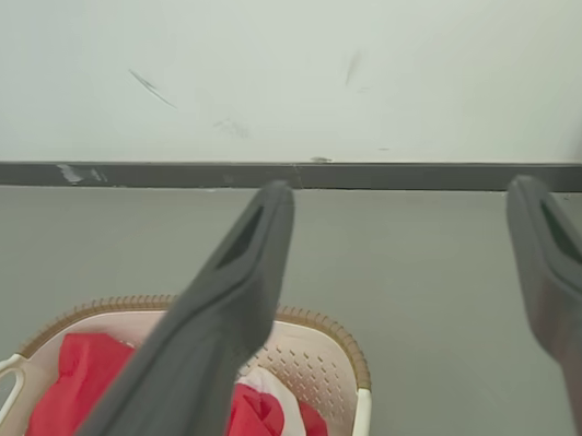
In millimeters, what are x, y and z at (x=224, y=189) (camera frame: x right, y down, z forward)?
(-90, -43, 773)

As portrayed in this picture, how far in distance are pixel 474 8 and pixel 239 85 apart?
0.281 metres

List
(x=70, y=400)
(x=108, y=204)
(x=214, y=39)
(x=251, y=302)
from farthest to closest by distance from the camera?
(x=108, y=204)
(x=214, y=39)
(x=70, y=400)
(x=251, y=302)

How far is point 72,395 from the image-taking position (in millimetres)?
451

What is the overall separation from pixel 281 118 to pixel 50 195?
0.411 metres

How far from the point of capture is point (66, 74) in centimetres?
69.3

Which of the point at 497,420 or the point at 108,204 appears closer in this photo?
the point at 497,420

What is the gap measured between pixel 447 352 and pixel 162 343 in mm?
496

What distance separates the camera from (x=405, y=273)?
60.2 centimetres

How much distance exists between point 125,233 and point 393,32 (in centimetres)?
45.1

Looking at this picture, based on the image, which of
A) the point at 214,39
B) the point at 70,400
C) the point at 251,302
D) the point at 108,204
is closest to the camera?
the point at 251,302

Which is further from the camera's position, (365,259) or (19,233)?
(19,233)

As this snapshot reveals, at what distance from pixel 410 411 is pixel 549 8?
1.290 ft

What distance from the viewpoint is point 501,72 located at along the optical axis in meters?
0.518

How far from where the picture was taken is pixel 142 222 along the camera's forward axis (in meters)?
0.771

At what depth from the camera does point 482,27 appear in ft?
1.600

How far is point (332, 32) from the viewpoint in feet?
1.772

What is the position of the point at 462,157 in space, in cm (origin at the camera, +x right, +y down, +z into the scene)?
(20.4, -7.3, 62.3)

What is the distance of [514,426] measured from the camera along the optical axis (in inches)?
18.41

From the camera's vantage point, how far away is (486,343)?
0.523 metres

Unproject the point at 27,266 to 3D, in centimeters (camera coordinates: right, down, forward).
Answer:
(-34.1, 6.0, 76.6)

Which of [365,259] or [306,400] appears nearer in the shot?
[306,400]

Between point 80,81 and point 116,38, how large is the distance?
0.099 meters
